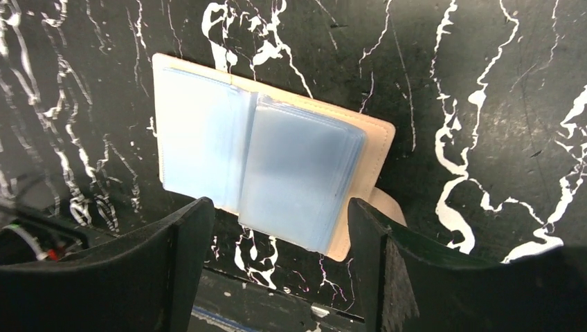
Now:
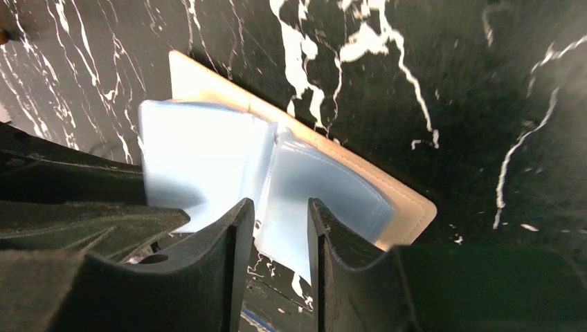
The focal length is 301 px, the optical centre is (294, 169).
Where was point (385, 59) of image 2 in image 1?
[281, 62]
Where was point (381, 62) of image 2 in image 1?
[279, 64]
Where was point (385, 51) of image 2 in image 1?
[281, 56]
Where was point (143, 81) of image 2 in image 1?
[89, 96]
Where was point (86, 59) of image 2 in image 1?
[25, 80]
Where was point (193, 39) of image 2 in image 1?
[139, 55]
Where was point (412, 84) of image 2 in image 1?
[299, 76]
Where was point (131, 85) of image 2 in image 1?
[76, 100]
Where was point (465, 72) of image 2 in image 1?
[327, 66]
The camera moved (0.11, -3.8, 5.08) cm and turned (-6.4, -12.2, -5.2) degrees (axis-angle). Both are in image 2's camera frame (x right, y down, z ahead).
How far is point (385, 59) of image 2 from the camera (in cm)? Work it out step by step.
In image 1: (281, 62)
Lens distortion: small
With the camera's turn undone = (281, 62) rotated by (6.4, 12.2, 5.2) degrees = (359, 22)
Shift in y = 22 - 59 = -37 px
Pixels from centre = 22 - 169 = -147 px
Depth = (focal length × move down - pixels from centre × move ahead) / shift = (301 × (-3.8) - (-147) × 5.08) / (-37) = (-1143.8 - (-746.76)) / (-37) = -397.04 / (-37) = 10.7 cm
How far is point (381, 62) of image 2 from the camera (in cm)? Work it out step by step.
In image 1: (279, 64)
Lens distortion: small
With the camera's turn undone = (279, 64) rotated by (6.4, 12.2, 5.2) degrees = (356, 24)
Shift in y = 24 - 62 = -38 px
Pixels from centre = 24 - 169 = -145 px
Depth = (focal length × move down - pixels from centre × move ahead) / shift = (301 × (-3.8) - (-145) × 5.08) / (-38) = (-1143.8 - (-736.6)) / (-38) = -407.2 / (-38) = 10.7 cm
